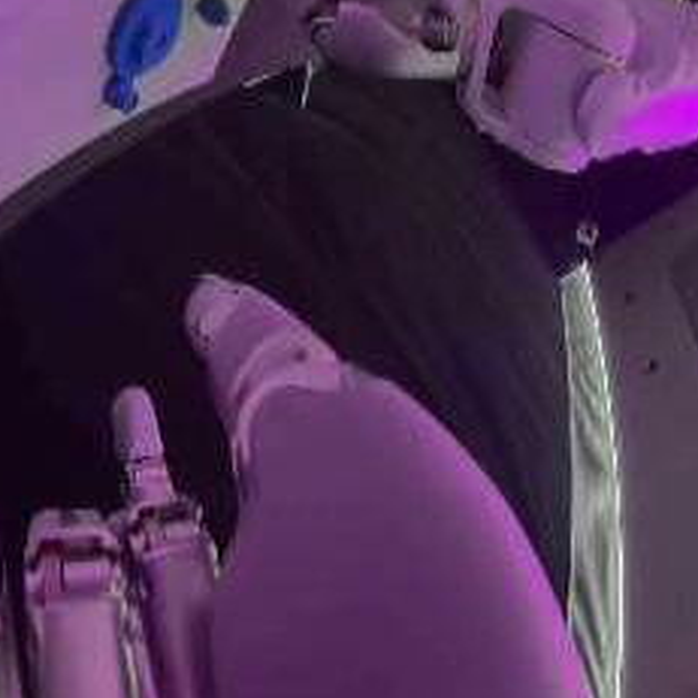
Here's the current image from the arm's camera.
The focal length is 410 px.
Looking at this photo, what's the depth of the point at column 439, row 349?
Approximately 130 cm.
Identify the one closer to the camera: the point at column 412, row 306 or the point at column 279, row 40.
I'd say the point at column 279, row 40.
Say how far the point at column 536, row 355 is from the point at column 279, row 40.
About 175 cm apart.
